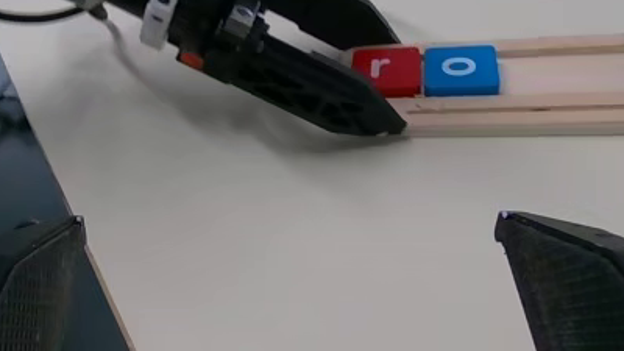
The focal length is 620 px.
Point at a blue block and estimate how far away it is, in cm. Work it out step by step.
Pixel: (465, 69)
Edges: (425, 70), (498, 70)
Span in the image = 498 - 425 = 73 px
Real span ~ 3.1 cm
Distance from the camera = focal length * real span / span in the image = 620 * 3.1 / 73 = 26.3 cm
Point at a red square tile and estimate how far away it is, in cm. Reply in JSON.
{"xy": [392, 67], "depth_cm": 29.1}
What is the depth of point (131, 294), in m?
0.24
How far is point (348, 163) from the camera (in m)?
0.26
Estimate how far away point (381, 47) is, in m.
0.30
